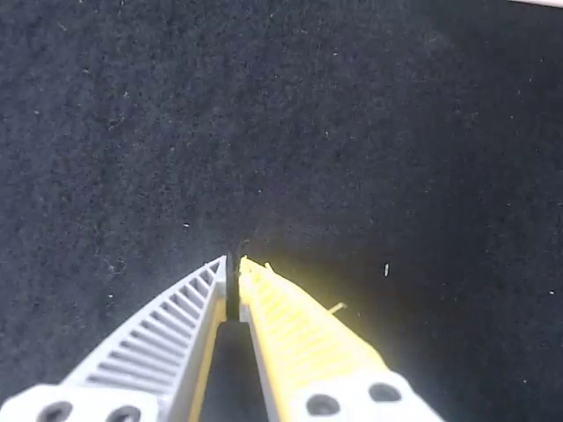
The actual distance between the point at (168, 357) and the point at (400, 150) is close to 11.7 centimeters.
The point at (541, 356) and the point at (84, 403) differ in depth, and the closer of them is the point at (84, 403).
The picture puts the point at (72, 206) at a depth of 14.7 centimeters.
Relative to the camera, the point at (290, 162) sits at a depth of 15.5 centimeters.
The picture puts the point at (400, 150) at a depth of 15.9 centimeters.
